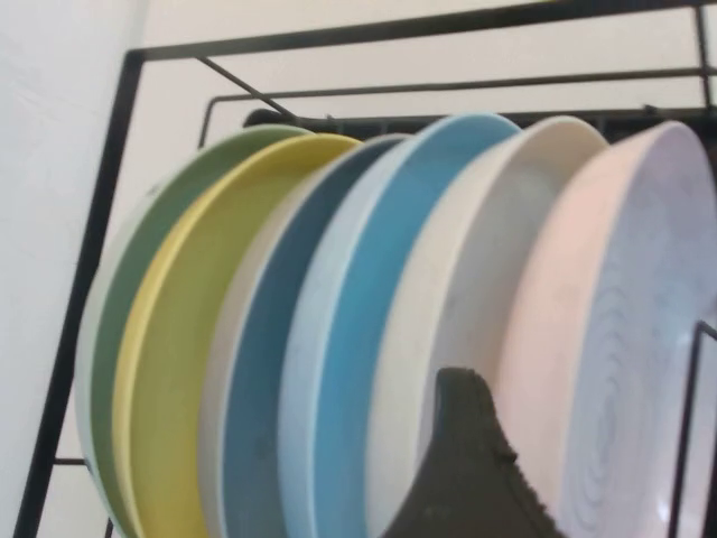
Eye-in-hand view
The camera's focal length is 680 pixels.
Prompt: Could you tell me how far apart the surface at x=464, y=451 and the surface at x=445, y=424 really are? (in millimetres)
Response: approx. 7 mm

Prompt: I'm trying to tell which is farther from the camera, the surface at x=464, y=451 or the surface at x=543, y=105.
Response: the surface at x=543, y=105

Prompt: Estimate the distance that separates the surface at x=427, y=478 and the surface at x=543, y=105. (in millimetres)
Response: approx. 337 mm

Prompt: what depth is the surface at x=430, y=471 at
(in millimetres)
Response: approx. 80 mm

Prompt: Tell me if the surface at x=483, y=501 is beyond 90 mm from the camera. Write 1 for yes and 0 for no.
Response: 0

